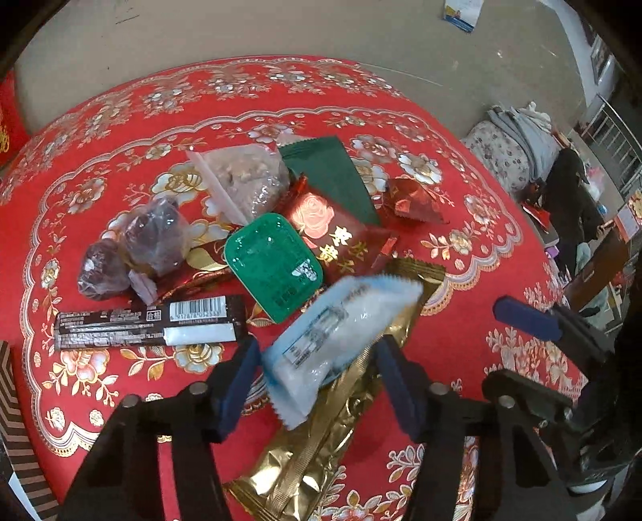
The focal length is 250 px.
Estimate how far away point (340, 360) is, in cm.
10.8
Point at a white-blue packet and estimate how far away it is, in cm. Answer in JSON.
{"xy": [346, 319], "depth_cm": 10.9}
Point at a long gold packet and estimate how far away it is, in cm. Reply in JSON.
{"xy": [295, 469], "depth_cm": 8.9}
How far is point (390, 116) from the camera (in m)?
0.304
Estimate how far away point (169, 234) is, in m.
0.108
